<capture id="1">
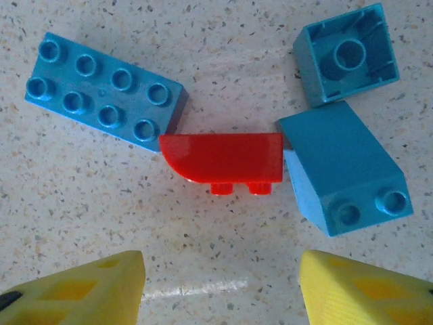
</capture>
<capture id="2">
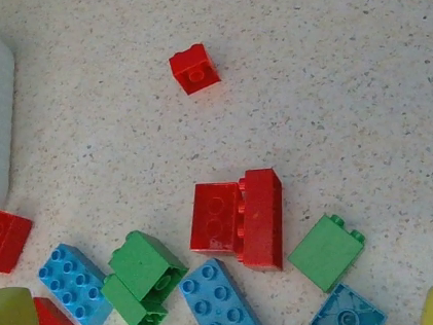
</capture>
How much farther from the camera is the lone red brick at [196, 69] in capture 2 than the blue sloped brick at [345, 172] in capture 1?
23cm
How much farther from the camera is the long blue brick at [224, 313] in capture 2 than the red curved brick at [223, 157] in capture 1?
16cm
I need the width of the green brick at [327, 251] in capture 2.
3cm
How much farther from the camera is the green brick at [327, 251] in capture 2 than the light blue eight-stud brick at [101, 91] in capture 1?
14cm
